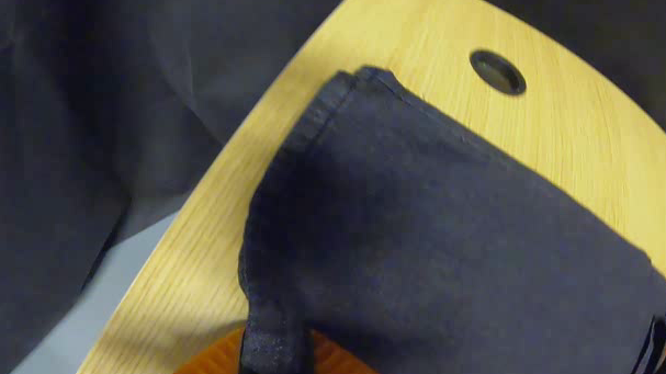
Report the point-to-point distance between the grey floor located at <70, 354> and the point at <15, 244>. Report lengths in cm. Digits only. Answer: 52.6
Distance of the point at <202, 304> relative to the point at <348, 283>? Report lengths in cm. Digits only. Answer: 6.4
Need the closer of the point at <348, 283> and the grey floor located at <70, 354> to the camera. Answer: point at <348, 283>
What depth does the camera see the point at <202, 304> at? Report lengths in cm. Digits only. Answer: 13.4
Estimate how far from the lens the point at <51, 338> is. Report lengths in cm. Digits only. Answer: 63.3
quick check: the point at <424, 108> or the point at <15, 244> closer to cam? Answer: point at <424, 108>
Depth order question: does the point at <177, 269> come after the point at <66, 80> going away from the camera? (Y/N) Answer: N.
